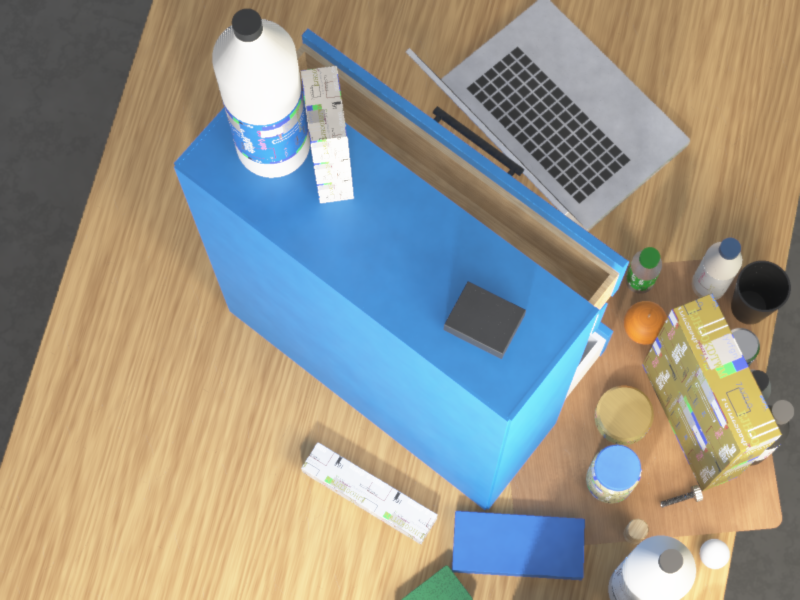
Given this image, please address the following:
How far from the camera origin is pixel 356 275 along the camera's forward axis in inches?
72.29

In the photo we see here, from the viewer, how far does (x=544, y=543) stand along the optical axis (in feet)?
7.563

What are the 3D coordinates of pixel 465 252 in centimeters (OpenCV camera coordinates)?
(7.6, -5.5, 184.3)

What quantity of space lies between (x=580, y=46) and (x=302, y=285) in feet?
2.771

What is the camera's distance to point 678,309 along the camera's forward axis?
213.1 cm

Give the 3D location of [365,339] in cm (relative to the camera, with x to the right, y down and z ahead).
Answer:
(-4.2, 4.8, 193.9)

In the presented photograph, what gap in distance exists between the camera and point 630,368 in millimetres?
2412

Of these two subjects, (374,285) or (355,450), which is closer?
(374,285)

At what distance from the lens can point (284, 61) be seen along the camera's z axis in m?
1.645

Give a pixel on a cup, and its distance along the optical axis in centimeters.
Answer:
[759,291], 243.3 centimeters

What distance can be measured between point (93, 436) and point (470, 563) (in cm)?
59.7

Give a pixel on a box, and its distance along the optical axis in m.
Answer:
(369, 493), 2.322 m

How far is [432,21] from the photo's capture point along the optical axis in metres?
2.587

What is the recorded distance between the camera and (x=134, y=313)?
2.445 metres

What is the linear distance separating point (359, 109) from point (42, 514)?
820 mm

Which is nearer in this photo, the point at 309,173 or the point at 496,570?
the point at 309,173

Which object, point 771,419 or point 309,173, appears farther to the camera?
point 771,419

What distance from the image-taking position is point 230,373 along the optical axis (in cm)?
241.5

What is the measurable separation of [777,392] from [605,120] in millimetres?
978
